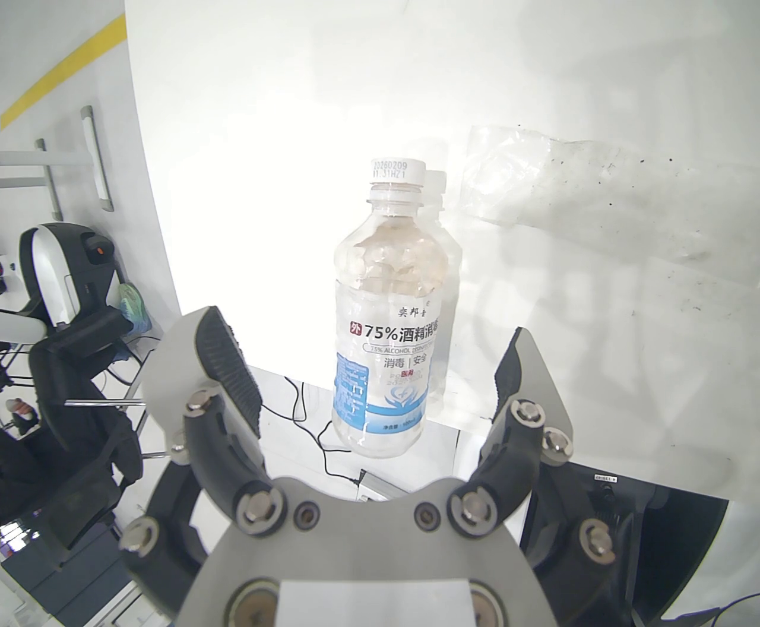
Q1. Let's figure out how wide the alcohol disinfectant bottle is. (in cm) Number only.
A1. 5.9

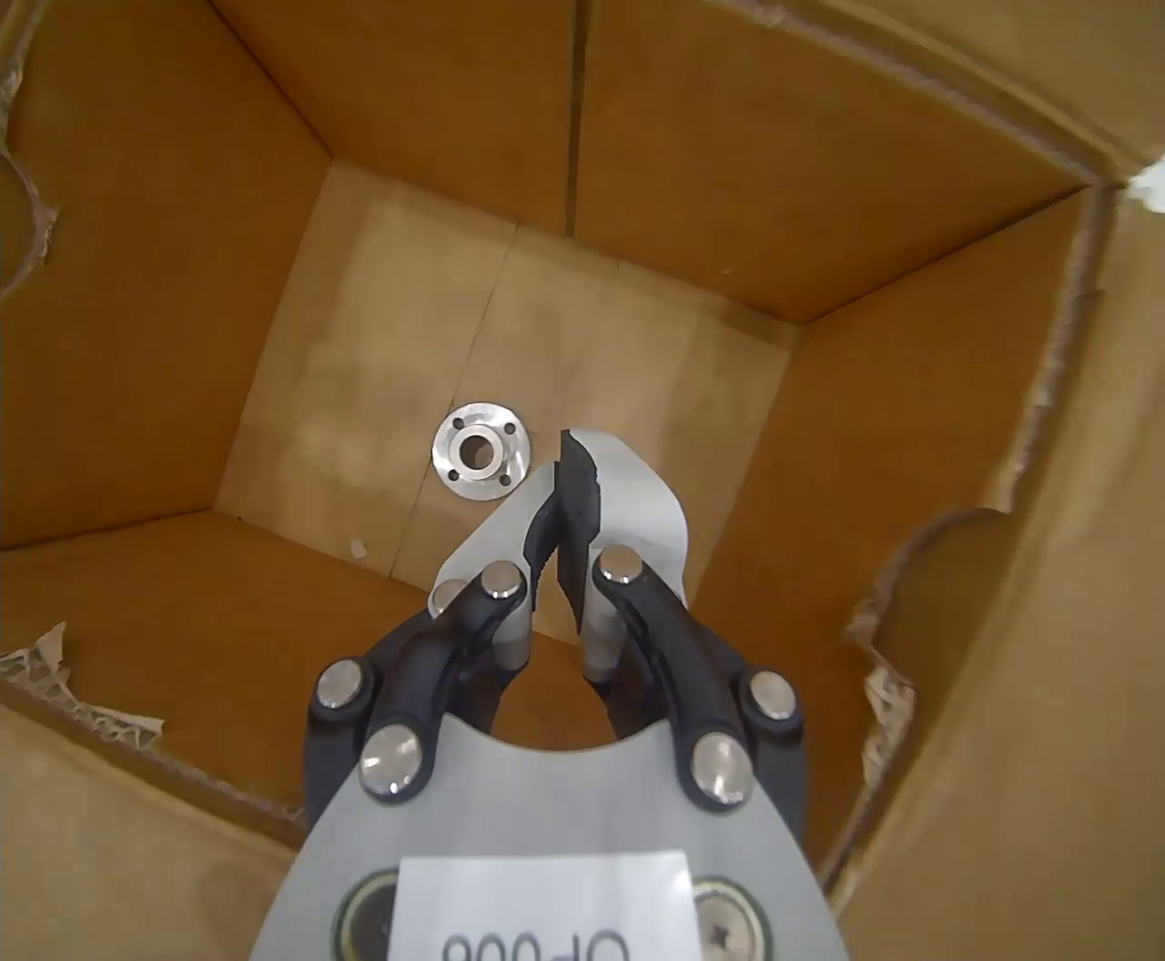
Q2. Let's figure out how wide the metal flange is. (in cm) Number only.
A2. 5.5

